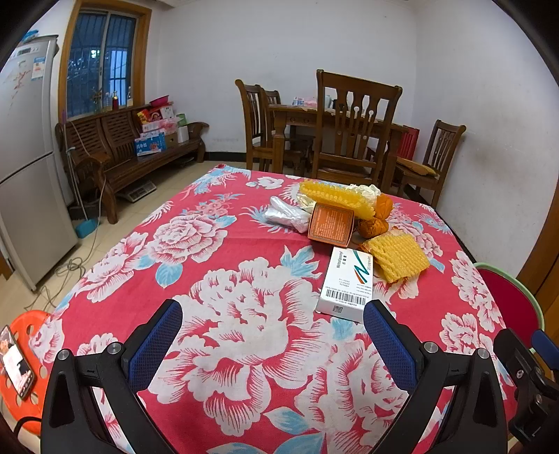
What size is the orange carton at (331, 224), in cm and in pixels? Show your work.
Real size ≈ 5.1 cm
Opposite edges: (310, 220), (352, 229)
Apparent size = √((352 - 310)² + (229 - 220)²) = 43 px
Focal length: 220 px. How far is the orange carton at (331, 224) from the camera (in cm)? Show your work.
Distance from the camera = focal length · real size / apparent size = 220 · 5.1 / 43 = 26.1 cm
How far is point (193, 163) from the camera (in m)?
2.566
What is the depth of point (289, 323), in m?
0.181
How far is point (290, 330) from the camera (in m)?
0.175
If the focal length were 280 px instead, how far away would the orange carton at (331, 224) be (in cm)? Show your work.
Distance from the camera = focal length · real size / apparent size = 280 · 5.1 / 43 = 33.2 cm
